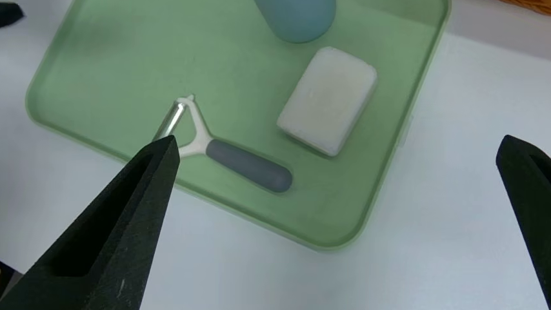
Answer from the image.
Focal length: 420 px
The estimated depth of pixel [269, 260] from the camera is 369 mm.
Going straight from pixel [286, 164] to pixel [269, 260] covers 88 mm.
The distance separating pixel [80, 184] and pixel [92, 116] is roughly 71 mm.
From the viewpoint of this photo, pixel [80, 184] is 434 mm away.
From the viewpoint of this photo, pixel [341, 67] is 363 mm away.
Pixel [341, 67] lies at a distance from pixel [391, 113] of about 61 mm.
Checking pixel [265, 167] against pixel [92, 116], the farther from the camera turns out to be pixel [92, 116].
